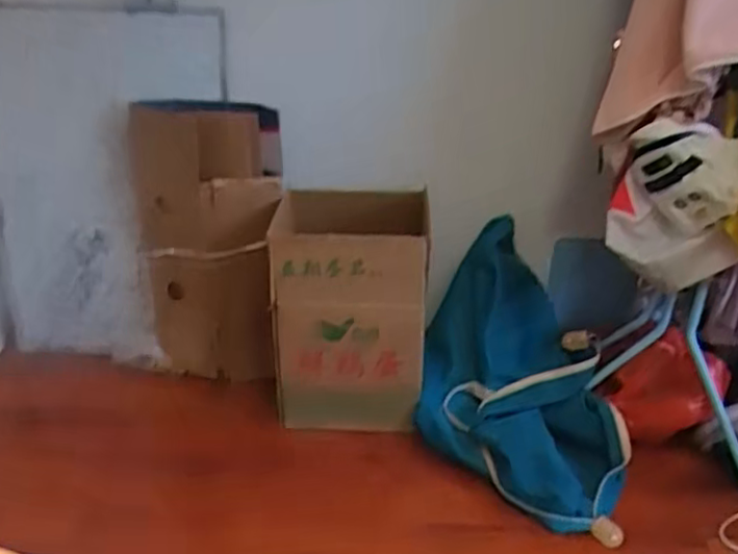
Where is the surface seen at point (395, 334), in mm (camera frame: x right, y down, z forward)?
(53, 119, 1472)

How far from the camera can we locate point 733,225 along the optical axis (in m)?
1.31

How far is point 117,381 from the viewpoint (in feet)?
5.91

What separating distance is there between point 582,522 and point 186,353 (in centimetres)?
99.6

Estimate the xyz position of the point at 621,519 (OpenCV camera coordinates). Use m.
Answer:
(0.482, 0.462, 1.373)

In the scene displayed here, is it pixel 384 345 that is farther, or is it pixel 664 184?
pixel 384 345

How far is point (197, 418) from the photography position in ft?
5.15

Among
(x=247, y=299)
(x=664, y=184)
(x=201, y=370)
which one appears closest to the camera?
(x=664, y=184)

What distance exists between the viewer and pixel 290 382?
5.087ft

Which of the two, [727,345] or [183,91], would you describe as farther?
[183,91]

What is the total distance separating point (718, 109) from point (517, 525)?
0.83 m

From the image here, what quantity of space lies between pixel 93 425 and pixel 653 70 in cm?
140.3

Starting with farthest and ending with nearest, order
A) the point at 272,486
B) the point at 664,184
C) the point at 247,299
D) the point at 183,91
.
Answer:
the point at 183,91
the point at 247,299
the point at 272,486
the point at 664,184

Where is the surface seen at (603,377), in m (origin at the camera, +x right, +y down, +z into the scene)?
(0.497, 0.214, 1.529)

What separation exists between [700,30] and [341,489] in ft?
3.45

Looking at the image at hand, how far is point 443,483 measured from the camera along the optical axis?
4.721 feet

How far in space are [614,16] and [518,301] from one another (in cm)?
60.3

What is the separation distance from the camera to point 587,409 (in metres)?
1.50

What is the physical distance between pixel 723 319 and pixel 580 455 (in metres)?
0.45

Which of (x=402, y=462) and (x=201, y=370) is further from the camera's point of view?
(x=201, y=370)

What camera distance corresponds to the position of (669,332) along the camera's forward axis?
1505 millimetres

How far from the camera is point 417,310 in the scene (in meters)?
1.45

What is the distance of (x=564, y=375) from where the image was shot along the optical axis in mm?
1524
